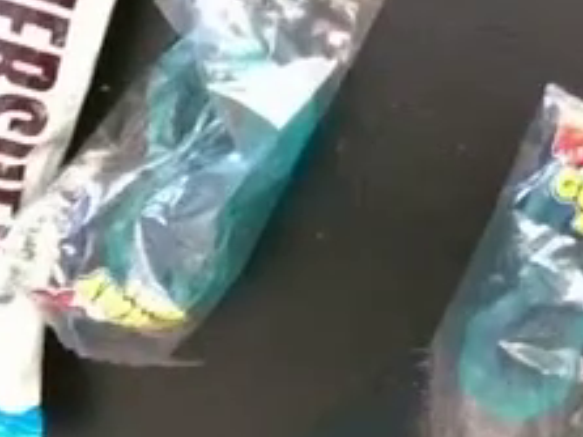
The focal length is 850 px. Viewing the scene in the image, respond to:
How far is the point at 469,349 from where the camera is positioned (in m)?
0.12

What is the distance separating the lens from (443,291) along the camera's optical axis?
0.432 feet

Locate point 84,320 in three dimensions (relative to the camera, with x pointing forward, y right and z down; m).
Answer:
(0.128, -0.028, 0.014)

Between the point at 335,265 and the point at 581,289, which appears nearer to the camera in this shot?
the point at 581,289

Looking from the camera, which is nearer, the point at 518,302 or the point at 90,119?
the point at 518,302

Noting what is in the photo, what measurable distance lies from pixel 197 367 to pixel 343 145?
4.4 centimetres

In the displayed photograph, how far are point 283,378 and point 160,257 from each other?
0.03 metres

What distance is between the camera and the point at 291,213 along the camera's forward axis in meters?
0.14

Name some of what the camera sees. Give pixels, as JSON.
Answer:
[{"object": "clear-wrapped teal candy", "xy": [571, 333]}]

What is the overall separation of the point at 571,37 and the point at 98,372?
93mm

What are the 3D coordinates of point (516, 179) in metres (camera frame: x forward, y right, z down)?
(0.121, 0.033, -0.006)

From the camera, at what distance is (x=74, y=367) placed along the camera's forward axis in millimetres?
150

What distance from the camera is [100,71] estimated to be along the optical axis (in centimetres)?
13.9

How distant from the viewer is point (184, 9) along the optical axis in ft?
0.40

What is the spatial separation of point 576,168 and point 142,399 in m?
0.08

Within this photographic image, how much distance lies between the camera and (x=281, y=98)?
0.12 metres

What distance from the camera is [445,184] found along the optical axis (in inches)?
5.07
